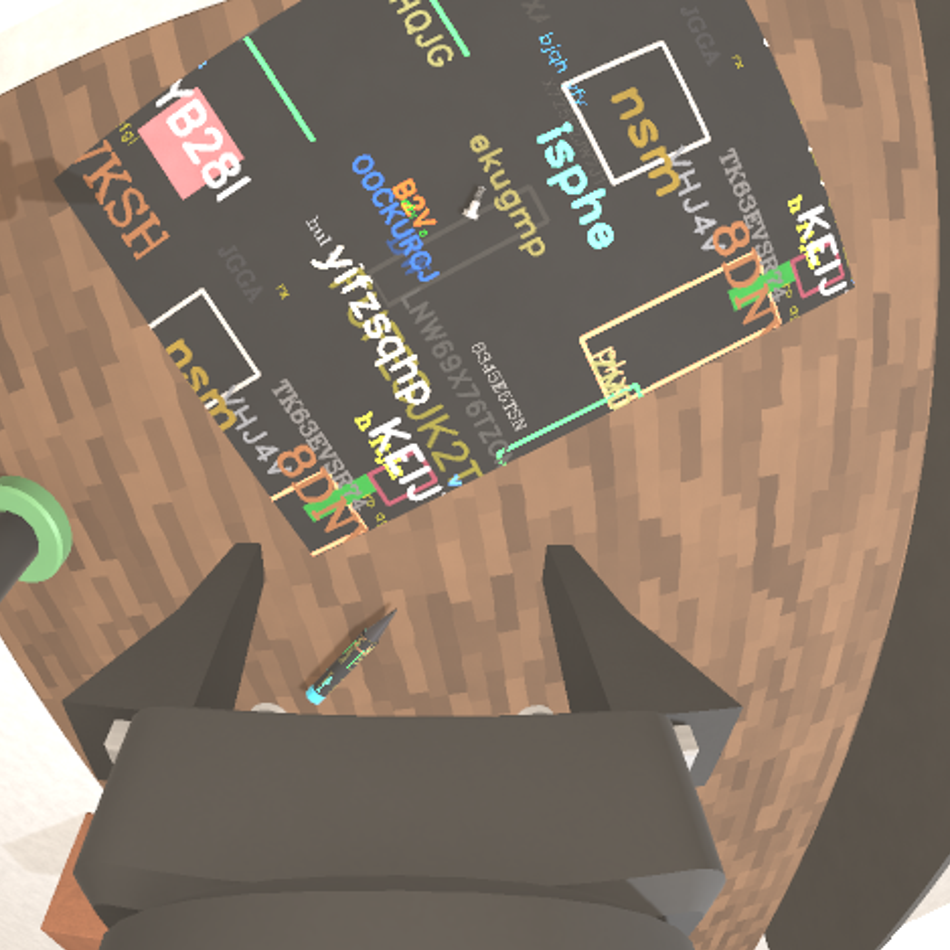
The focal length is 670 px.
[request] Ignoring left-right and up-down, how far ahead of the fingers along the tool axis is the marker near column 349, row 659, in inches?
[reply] 10.7
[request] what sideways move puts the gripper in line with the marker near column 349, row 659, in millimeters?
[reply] 38 to the left
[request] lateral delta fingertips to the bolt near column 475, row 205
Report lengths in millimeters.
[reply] 41 to the right
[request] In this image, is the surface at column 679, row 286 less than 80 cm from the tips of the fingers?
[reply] Yes
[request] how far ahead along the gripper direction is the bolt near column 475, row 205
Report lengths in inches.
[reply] 11.2
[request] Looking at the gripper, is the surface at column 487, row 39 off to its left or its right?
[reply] right
